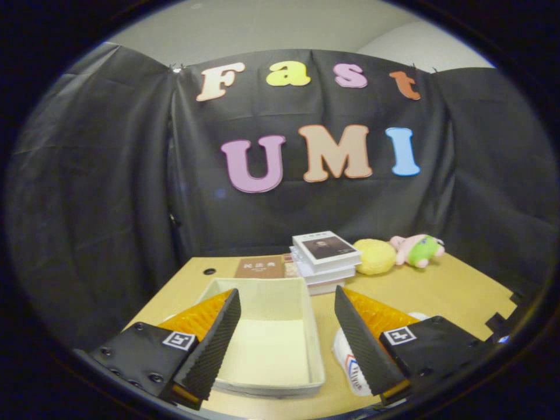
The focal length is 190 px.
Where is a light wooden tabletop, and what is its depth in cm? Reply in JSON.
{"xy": [436, 291], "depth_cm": 42.2}
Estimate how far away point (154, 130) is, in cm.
77.8
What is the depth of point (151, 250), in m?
0.816
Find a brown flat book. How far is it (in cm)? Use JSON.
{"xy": [259, 268], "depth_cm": 66.7}
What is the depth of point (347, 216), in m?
0.993
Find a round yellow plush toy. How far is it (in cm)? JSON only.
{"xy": [374, 256], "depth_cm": 58.7}
